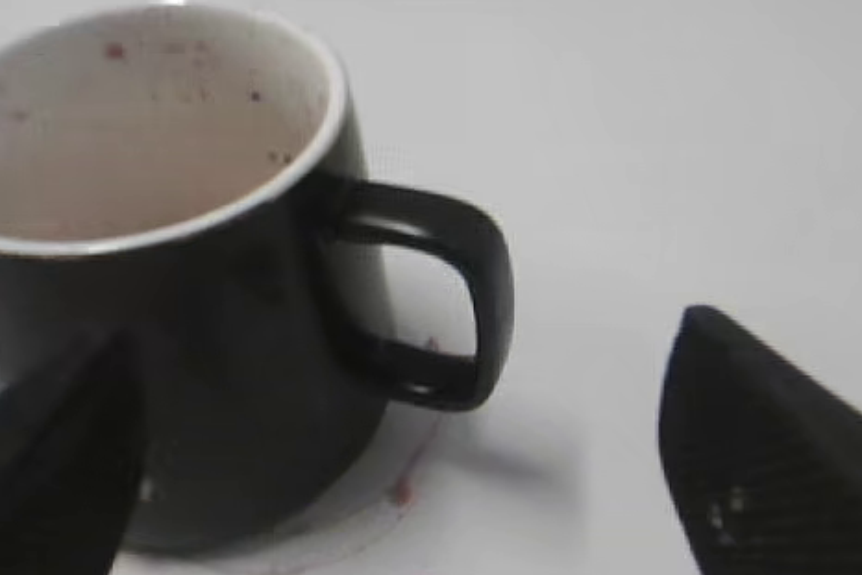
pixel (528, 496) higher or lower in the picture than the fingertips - lower
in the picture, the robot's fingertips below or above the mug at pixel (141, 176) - below
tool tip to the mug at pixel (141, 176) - 12.1 cm
